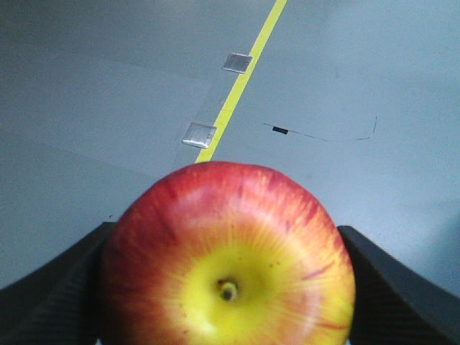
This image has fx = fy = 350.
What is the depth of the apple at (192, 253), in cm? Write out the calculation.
Real size ≈ 6.8 cm
Endpoints: (102, 253), (347, 253)
Size in the image = 347 - 102 = 245 px
Distance from the camera = focal length × real size / size in the image = 350 × 6.8 / 245 = 9.7 cm
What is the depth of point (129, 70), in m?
1.725
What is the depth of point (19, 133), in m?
1.586
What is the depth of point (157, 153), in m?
1.444
